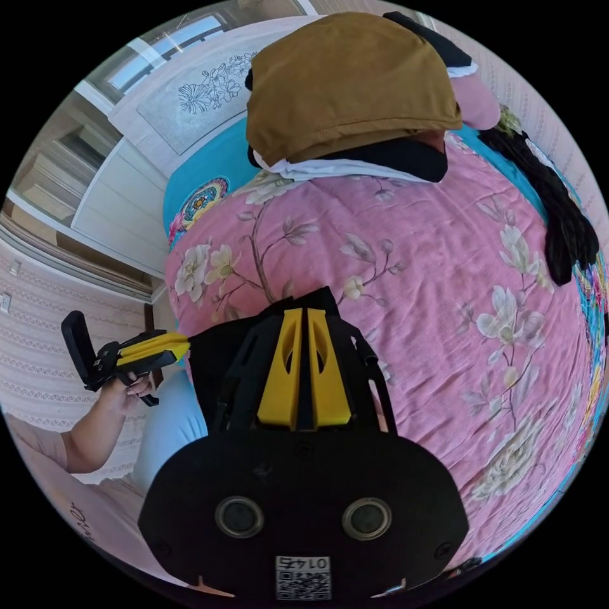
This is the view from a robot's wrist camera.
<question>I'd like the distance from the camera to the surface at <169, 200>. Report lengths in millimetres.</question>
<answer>419 mm</answer>
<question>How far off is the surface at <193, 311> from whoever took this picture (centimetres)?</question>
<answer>26.0 cm</answer>
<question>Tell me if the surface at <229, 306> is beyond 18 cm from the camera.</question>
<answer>yes</answer>
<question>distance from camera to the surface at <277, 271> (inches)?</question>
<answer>8.9 in</answer>
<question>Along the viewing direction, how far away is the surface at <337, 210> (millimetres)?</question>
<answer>226 mm</answer>
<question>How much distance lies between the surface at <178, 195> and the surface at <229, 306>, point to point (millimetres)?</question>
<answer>495 mm</answer>
